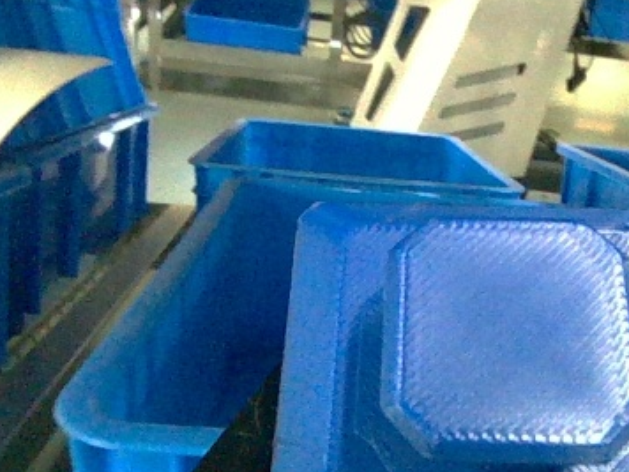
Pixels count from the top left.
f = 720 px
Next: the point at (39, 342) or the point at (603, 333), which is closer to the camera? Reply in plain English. Closer: the point at (603, 333)
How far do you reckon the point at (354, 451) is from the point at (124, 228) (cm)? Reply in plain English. Best guess: 92.0 centimeters.
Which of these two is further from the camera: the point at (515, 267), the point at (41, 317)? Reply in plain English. Farther: the point at (41, 317)
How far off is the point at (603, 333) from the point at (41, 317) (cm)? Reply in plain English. ~69.5 centimeters
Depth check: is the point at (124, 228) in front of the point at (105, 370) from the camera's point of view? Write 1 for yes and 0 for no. 0
